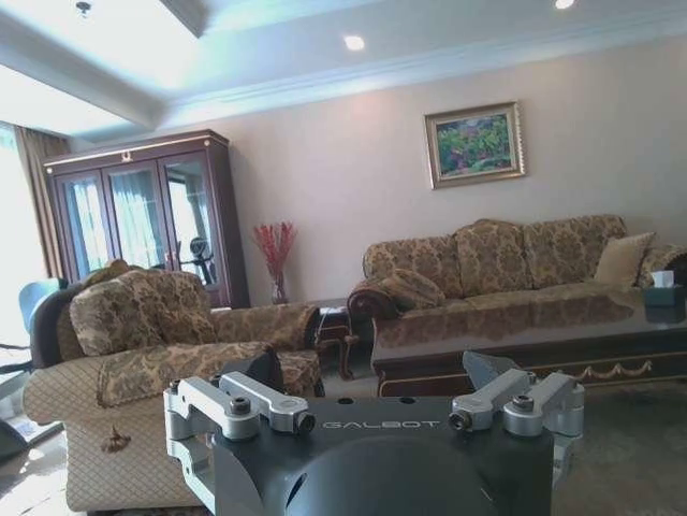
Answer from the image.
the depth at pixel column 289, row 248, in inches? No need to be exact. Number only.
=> 146
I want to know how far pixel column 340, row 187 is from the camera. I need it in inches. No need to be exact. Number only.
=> 145
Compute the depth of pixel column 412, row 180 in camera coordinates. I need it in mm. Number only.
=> 3616
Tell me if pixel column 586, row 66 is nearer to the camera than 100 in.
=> no
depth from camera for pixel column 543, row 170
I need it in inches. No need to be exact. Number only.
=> 137
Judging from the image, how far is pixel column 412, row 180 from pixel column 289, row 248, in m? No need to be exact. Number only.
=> 1.22
